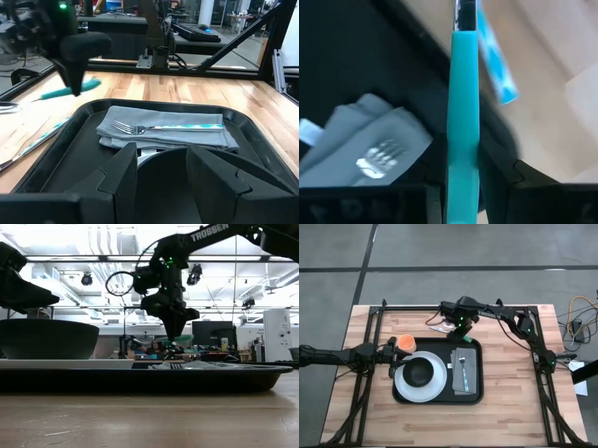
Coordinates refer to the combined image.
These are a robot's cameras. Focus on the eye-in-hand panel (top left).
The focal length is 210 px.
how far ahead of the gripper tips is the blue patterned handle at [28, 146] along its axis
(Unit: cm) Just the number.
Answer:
21.1
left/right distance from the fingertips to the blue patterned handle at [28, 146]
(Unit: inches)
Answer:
left 8.2
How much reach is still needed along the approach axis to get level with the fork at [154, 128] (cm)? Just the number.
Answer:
25.8
